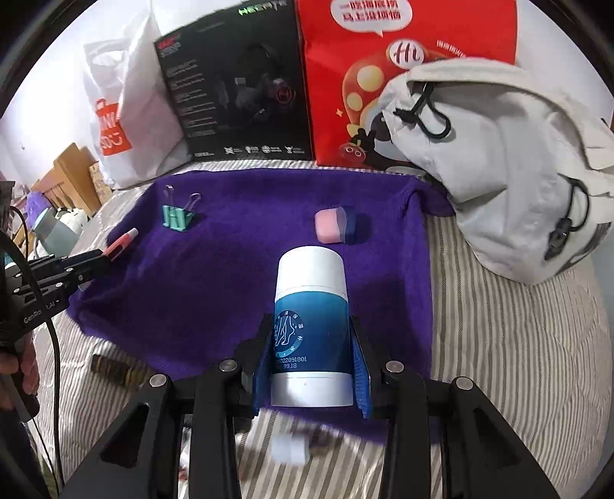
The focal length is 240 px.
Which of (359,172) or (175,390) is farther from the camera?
(359,172)

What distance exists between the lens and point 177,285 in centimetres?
20.1

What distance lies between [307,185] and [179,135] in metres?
0.262

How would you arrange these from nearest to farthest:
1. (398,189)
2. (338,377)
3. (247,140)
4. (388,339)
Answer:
1. (338,377)
2. (388,339)
3. (398,189)
4. (247,140)

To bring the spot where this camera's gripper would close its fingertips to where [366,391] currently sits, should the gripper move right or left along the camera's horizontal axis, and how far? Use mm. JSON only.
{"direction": "right", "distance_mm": 17}

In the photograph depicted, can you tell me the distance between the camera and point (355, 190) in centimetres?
21.9

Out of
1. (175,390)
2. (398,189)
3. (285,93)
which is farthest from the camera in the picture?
(285,93)

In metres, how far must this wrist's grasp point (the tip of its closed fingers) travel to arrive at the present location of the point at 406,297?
0.079

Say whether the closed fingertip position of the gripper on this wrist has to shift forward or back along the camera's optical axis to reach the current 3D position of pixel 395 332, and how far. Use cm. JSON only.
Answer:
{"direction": "forward", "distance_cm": 2.9}

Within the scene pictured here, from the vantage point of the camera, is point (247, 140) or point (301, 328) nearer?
point (301, 328)

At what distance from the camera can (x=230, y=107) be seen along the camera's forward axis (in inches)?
9.91

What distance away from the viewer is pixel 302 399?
80 mm

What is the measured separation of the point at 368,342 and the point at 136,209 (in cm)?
30.7

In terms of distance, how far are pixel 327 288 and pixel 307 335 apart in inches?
0.93

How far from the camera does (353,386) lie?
0.300 ft

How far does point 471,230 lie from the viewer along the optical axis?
0.582ft

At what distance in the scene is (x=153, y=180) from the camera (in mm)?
342

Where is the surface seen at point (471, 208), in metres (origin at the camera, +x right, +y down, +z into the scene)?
(0.142, -0.047, 0.171)

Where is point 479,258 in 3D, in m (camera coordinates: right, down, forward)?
(0.161, -0.002, 0.185)

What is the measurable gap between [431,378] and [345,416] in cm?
6.8

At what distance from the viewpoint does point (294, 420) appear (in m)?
0.134

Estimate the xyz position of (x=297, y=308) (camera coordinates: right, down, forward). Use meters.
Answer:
(-0.006, 0.020, 0.098)

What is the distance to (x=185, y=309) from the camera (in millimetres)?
186

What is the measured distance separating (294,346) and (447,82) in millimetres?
193

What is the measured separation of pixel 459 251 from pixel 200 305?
0.808ft

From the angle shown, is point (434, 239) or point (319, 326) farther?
point (434, 239)

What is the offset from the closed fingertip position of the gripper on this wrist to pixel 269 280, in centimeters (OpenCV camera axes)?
(-3.6, -2.0, 6.5)
